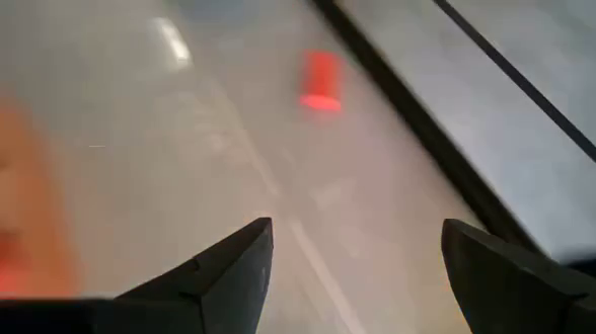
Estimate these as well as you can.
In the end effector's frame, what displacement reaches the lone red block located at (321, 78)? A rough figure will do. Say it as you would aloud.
one centimetre to the left; four centimetres up; twenty-five centimetres forward
